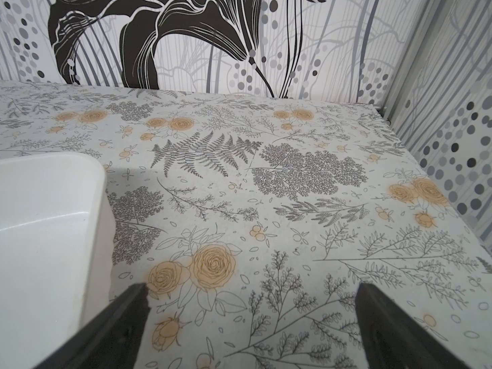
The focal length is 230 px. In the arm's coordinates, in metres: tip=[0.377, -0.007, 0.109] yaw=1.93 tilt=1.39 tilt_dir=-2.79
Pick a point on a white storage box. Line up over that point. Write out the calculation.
White storage box: at (1, 227)
Spot straight below the gripper: (245, 368)
Error right in the image ≈ -0.226 m
Error up in the image ≈ 0.085 m
Image right, in the arm's axes = (cos(yaw), sin(yaw)) = (cos(1.93), sin(1.93)) = (-0.352, 0.936)
Image up, in the arm's axes = (-sin(yaw), cos(yaw)) = (-0.936, -0.352)
Move = error right * image right + error up * image up = -0.226 * (-0.352, 0.936) + 0.085 * (-0.936, -0.352) = (0.000, -0.241) m
New position = tip + move = (0.377, -0.007) + (0.000, -0.241) = (0.377, -0.248) m
Distance to move = sqrt(0.000^2 + (-0.241)^2) = 0.241 m
Lined up before moving (within 0.02 m)? 0.241 >= 0.02, so no
